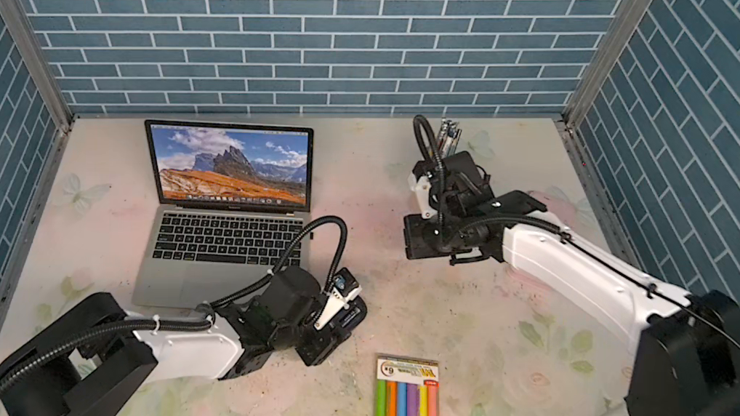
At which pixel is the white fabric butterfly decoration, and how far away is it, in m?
(70, 182), 1.115 m
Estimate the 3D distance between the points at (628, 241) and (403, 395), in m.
0.600
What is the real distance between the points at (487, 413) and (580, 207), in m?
0.480
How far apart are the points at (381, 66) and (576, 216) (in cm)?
49.9
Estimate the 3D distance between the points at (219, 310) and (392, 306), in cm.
38.2
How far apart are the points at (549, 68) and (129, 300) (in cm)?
99.2
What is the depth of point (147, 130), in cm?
95.4
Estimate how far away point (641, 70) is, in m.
1.043
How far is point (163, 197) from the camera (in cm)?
105.3
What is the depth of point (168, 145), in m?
0.975
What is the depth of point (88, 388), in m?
0.452
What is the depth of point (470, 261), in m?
0.698
